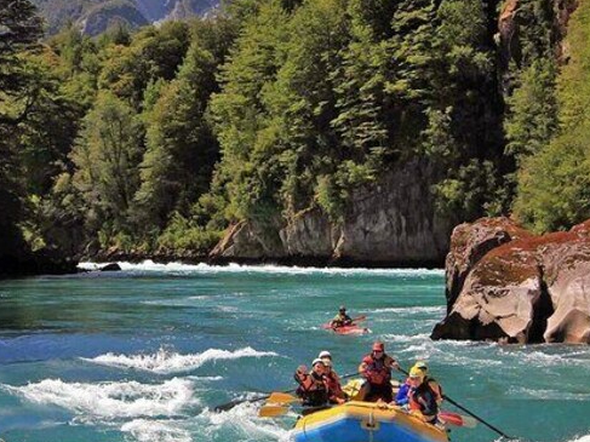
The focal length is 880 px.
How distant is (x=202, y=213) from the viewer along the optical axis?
72.0 metres

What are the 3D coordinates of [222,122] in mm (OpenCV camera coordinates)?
(-6096, -8226, 73174)

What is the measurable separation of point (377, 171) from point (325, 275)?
9.01 meters

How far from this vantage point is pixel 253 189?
62174 mm

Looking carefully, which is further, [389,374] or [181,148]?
[181,148]

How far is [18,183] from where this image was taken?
51902mm

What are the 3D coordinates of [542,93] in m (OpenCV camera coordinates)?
(12.41, -6.43, 45.08)

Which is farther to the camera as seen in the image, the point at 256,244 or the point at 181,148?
the point at 181,148

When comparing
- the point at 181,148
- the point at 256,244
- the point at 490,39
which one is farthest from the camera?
the point at 181,148

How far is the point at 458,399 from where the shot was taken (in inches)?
590

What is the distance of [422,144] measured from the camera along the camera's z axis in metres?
52.7

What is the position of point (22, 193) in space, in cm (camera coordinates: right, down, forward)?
(-1633, -165, 5164)

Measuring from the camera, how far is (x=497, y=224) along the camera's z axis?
23.6 m

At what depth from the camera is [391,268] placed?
5451cm

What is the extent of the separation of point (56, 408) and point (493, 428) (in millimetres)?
6639

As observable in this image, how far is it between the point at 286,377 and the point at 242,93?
53661 millimetres

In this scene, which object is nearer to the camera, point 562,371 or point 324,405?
point 324,405

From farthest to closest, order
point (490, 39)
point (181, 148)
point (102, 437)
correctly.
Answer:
point (181, 148) > point (490, 39) > point (102, 437)

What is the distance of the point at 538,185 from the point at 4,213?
2929 cm

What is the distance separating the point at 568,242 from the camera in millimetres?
20678

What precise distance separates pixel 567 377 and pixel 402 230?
123ft

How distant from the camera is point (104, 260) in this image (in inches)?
2999

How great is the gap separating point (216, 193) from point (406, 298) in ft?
137
